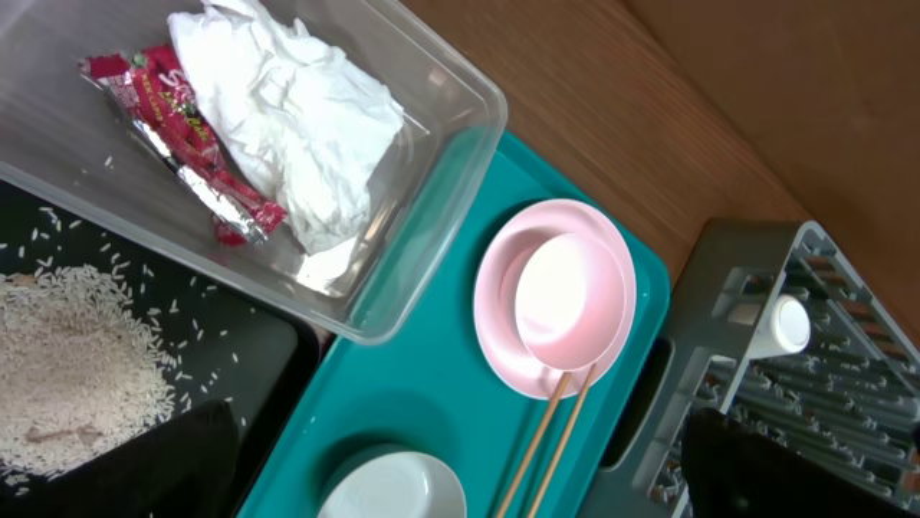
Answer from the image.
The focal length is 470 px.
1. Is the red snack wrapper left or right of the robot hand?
Hmm, left.
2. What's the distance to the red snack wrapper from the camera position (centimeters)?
About 27 cm.
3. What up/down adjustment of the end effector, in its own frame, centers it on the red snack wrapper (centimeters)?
Move 5 cm up.
